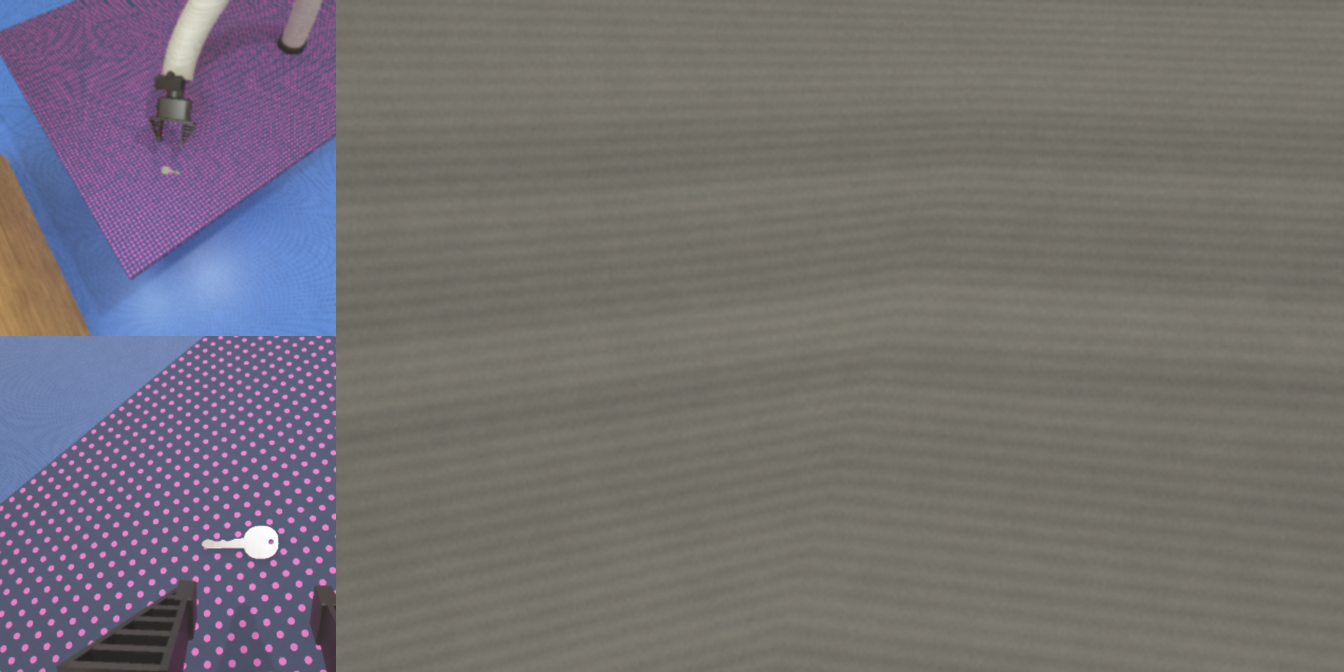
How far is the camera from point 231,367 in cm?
30.2

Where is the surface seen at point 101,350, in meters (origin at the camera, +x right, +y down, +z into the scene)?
(-0.238, -0.575, 1.389)

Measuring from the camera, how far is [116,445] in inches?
11.60

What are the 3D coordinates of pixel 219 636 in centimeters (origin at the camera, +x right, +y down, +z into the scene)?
(3.1, 7.9, 20.6)

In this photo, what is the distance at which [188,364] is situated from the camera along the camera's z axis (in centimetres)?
31.6

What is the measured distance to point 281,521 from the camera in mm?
227

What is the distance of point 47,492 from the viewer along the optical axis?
290mm

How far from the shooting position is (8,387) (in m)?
1.42

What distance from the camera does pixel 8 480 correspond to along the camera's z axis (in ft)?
3.96

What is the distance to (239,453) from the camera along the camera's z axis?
10.23 inches

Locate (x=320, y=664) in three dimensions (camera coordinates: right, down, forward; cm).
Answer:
(8.5, 9.0, 18.3)

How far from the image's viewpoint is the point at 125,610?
230 mm
